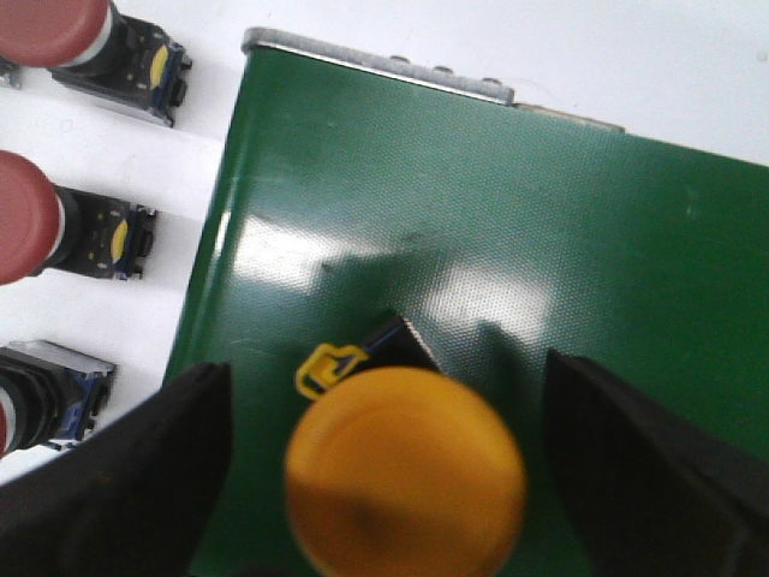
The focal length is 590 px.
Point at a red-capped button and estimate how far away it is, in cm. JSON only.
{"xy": [30, 216], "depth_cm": 16.5}
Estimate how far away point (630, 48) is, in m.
0.243
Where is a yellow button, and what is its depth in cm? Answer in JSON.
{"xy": [406, 477], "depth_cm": 10.6}
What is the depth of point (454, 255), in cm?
16.8
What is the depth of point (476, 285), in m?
0.168
